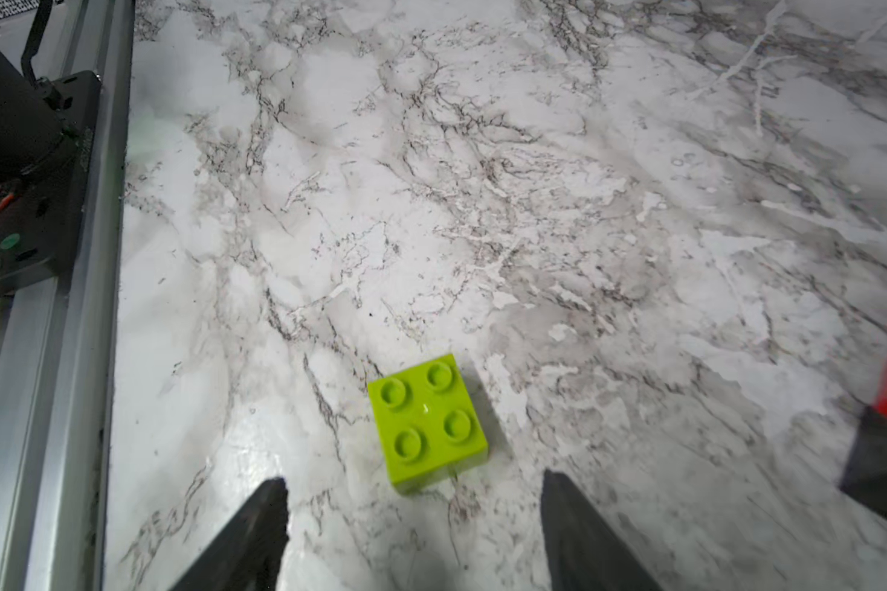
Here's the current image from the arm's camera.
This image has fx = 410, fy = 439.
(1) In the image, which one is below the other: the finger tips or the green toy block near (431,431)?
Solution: the finger tips
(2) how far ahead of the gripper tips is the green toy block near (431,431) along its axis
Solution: around 3.4 cm
